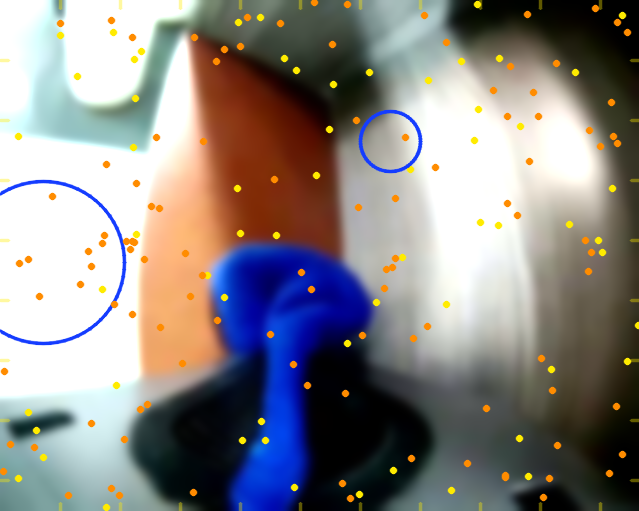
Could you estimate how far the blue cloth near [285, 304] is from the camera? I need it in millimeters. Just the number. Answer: 106
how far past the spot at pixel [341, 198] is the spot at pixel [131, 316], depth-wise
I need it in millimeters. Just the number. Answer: 136
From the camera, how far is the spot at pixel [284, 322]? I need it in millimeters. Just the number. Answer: 101
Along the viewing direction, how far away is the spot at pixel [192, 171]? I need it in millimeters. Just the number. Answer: 100
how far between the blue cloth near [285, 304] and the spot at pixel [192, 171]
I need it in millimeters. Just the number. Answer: 83
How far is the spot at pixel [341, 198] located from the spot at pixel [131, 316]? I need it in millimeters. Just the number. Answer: 401
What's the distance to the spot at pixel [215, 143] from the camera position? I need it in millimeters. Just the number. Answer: 110
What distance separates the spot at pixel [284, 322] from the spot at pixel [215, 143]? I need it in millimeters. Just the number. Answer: 104
